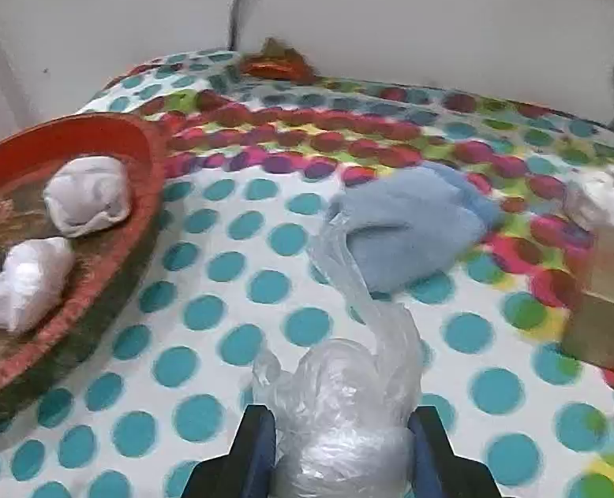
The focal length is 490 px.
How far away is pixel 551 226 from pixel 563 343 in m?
0.09

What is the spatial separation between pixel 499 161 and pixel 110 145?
0.32 metres

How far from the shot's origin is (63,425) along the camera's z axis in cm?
21.5

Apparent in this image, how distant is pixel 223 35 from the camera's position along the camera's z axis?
0.49 metres

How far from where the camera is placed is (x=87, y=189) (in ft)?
1.00

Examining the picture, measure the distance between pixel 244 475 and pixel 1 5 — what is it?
920 millimetres

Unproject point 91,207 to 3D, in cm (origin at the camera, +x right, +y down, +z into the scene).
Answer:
(-14.7, -3.1, 30.9)

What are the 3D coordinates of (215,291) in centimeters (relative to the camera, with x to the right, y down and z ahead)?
(-5.1, 2.3, 26.7)

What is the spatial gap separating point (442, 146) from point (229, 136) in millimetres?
171

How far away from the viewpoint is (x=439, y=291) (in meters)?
0.24

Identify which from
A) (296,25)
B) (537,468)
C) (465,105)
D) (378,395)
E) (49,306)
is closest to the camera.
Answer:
(378,395)

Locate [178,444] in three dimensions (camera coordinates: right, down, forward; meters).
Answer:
(-0.059, 0.086, 0.200)

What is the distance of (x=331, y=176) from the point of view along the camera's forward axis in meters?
0.33

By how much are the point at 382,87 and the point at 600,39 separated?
194 mm

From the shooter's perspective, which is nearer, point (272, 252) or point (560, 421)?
point (560, 421)

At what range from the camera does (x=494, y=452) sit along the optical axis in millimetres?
175

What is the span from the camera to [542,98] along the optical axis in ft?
1.16

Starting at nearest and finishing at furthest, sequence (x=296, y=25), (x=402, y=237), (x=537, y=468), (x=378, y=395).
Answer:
1. (x=378, y=395)
2. (x=537, y=468)
3. (x=402, y=237)
4. (x=296, y=25)

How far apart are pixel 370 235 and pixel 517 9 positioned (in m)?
0.24

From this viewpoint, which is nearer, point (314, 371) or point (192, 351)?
point (314, 371)

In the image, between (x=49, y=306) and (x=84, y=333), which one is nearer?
(x=84, y=333)

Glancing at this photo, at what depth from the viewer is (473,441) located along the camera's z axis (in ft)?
0.59

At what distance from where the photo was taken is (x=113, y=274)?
23.4cm
